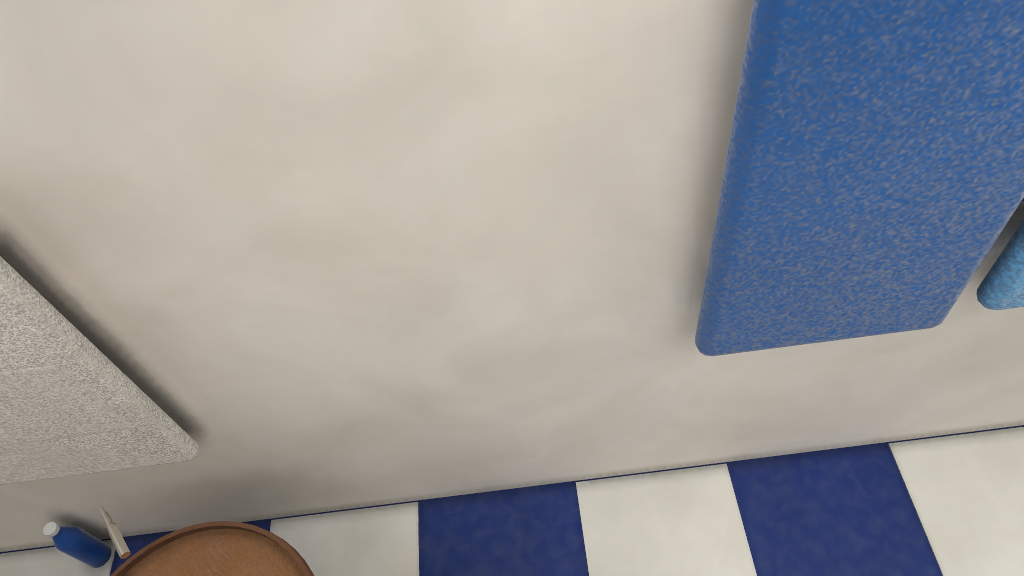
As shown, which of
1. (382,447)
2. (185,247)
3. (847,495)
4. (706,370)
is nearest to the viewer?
(185,247)

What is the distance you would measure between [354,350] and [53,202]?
0.60 meters

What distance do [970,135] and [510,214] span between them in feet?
2.19

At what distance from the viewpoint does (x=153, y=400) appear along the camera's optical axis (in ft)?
5.31

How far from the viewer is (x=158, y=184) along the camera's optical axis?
1119mm

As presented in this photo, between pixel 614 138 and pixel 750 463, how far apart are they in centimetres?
137.7

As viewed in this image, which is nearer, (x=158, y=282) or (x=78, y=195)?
(x=78, y=195)

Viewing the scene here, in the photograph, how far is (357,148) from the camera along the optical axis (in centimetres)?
109.7

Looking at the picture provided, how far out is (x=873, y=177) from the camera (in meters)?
1.08

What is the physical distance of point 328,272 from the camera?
1.32m

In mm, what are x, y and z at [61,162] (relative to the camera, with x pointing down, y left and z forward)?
(-178, 640, 1069)

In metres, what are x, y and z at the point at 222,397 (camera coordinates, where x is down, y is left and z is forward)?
(0.237, 0.628, 1.634)

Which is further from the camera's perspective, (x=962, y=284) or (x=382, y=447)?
(x=382, y=447)

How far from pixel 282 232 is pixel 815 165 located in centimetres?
82.0

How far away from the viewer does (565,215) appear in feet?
4.12

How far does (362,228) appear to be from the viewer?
1236 mm

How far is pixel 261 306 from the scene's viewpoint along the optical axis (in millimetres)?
1383

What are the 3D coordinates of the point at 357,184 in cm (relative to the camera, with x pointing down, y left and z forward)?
(-15.9, 23.7, 115.5)

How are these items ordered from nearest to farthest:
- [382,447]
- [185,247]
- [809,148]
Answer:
[809,148] < [185,247] < [382,447]

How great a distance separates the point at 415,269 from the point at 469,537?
1.08 meters

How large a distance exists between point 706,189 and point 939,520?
54.37 inches

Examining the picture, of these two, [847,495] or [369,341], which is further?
[847,495]

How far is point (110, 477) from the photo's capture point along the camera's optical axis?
6.245 ft
